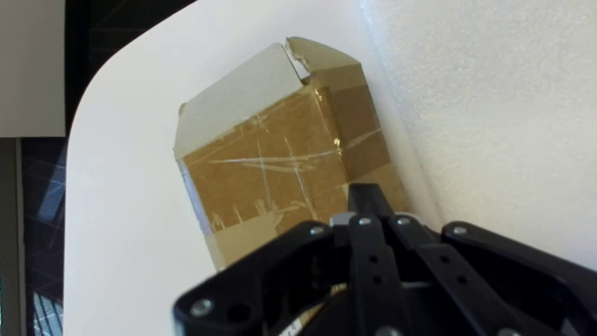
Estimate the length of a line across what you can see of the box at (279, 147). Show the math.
Actual span ≈ 12.8 cm
Opposite edges: (184, 181), (375, 115)
Apparent span = √((375 − 184)² + (181 − 115)²) = 202 px
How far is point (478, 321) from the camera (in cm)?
7.3
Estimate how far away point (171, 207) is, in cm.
30.3
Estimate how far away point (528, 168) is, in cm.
18.7
